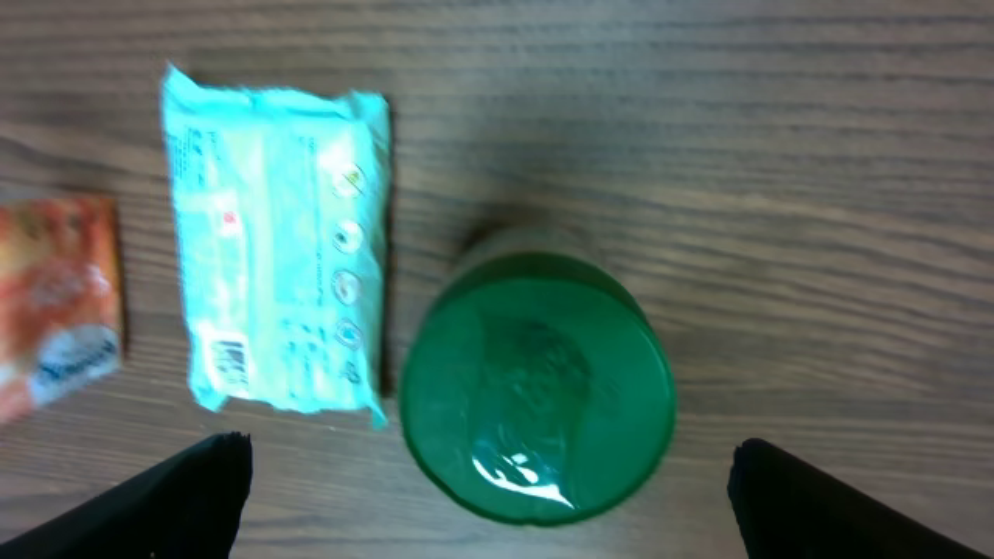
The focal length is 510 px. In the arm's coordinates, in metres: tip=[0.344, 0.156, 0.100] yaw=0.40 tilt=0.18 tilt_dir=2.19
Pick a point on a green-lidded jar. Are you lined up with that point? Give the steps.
Green-lidded jar: pixel (539, 393)
Where the gripper would land: (494, 426)
Error right in the picture ≈ 0.009 m
Error up in the picture ≈ 0.008 m
Picture right, in the arm's axes = (cos(yaw), sin(yaw)) = (cos(0.40), sin(0.40)) = (0.921, 0.389)
Picture up, in the arm's axes = (-sin(yaw), cos(yaw)) = (-0.389, 0.921)
Move = error right * picture right + error up * picture up = 0.009 * (0.921, 0.389) + 0.008 * (-0.389, 0.921) = (0.005, 0.011) m
New position = tip + move = (0.344, 0.156) + (0.005, 0.011) = (0.349, 0.167) m
Length of the move = sqrt(0.005^2 + 0.011^2) = 0.012 m
Lined up (within 0.02 m)? 0.012 < 0.02, so yes
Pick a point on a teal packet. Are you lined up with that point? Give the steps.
Teal packet: pixel (277, 149)
Where the gripper would land: (494, 426)
Error right in the picture ≈ -0.076 m
Error up in the picture ≈ 0.057 m
Picture right, in the arm's axes = (cos(yaw), sin(yaw)) = (cos(0.40), sin(0.40)) = (0.921, 0.389)
Picture up, in the arm's axes = (-sin(yaw), cos(yaw)) = (-0.389, 0.921)
Move = error right * picture right + error up * picture up = -0.076 * (0.921, 0.389) + 0.057 * (-0.389, 0.921) = (-0.092, 0.023) m
New position = tip + move = (0.344, 0.156) + (-0.092, 0.023) = (0.252, 0.179) m
Length of the move = sqrt((-0.092)^2 + 0.023^2) = 0.095 m
Lined up (within 0.02 m)? 0.095 >= 0.02, so no
